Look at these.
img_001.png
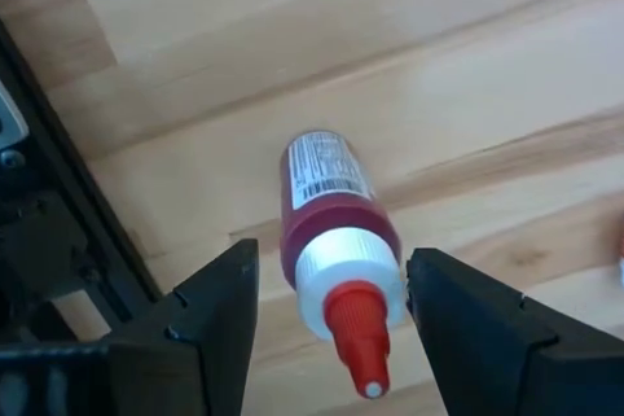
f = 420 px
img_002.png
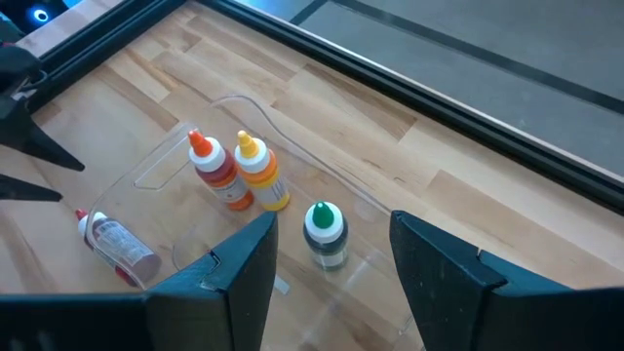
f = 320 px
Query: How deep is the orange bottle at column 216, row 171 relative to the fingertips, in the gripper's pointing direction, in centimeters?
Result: 16.4
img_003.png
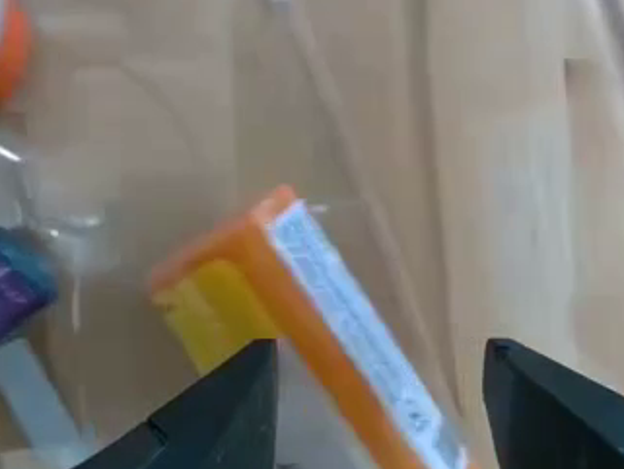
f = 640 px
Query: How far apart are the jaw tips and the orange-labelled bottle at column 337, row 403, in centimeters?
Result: 1.4
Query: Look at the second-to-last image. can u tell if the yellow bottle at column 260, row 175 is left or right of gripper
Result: left
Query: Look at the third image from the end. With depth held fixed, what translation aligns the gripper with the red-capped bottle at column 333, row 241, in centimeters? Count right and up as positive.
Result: (-0.2, +1.0)
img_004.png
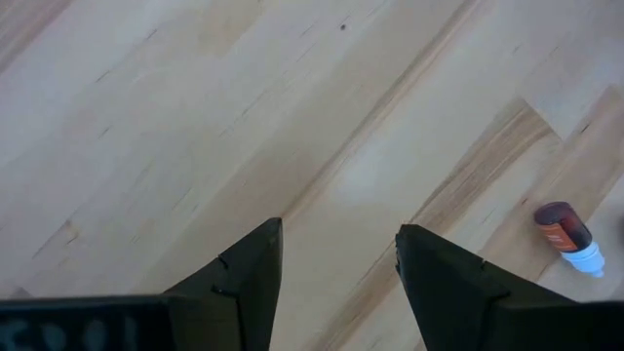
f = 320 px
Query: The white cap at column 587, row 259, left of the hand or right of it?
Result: right
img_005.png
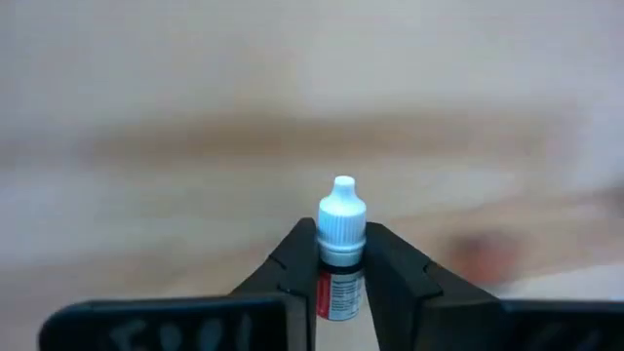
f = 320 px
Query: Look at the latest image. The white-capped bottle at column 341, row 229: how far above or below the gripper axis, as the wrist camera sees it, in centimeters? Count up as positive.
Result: +1.4
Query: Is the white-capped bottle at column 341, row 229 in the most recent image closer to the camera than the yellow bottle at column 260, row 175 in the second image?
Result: yes
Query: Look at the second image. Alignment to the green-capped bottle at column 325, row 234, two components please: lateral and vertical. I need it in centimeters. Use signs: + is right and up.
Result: (-0.1, -6.1)
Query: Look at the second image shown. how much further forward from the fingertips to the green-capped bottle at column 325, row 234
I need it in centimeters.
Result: 9.7
